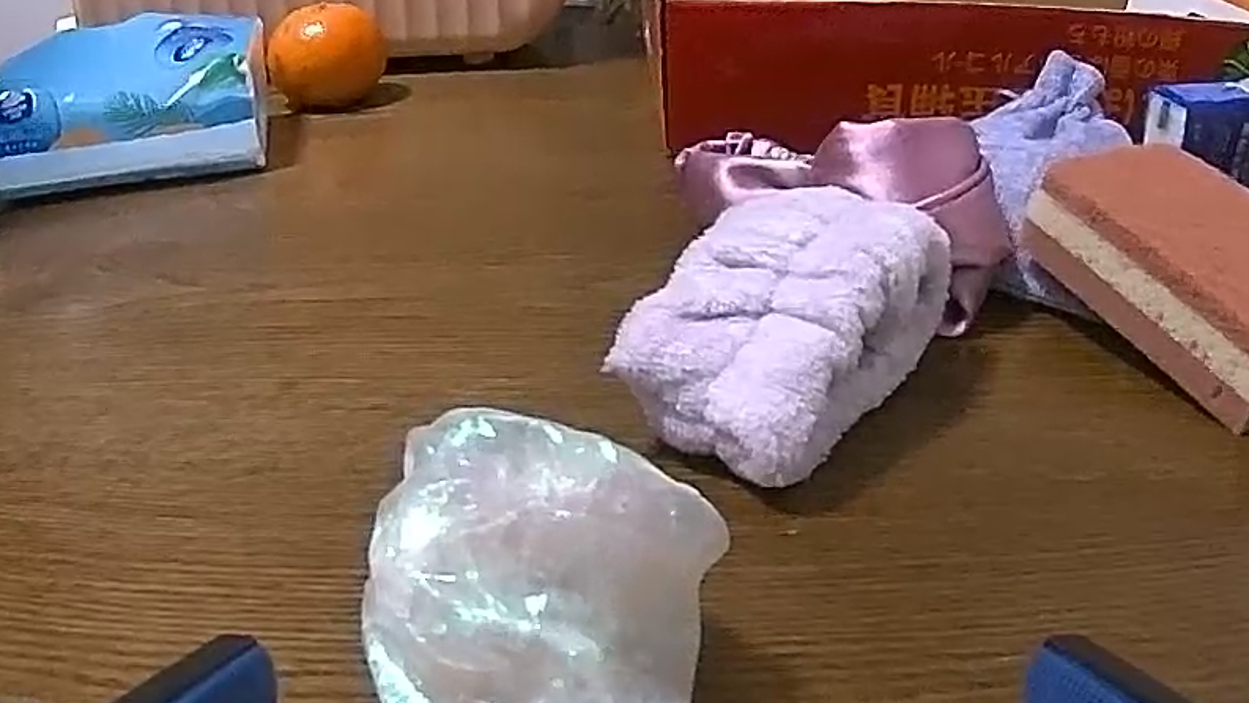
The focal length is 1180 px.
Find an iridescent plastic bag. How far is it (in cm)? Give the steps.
Position in the image: (533, 621)
Endpoints: (368, 577), (698, 650)
Size in the image = sqrt((698 - 368)^2 + (650 - 577)^2) = 338 px
Actual size: about 5.5 cm
Depth = focal length * actual size / size in the image = 1180 * 5.5 / 338 = 19.2 cm
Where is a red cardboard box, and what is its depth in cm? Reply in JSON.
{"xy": [769, 38], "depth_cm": 48.1}
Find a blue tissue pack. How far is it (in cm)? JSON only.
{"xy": [156, 95], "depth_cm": 47.3}
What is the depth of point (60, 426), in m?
0.31
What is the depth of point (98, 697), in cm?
21.3
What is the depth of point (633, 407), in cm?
31.8
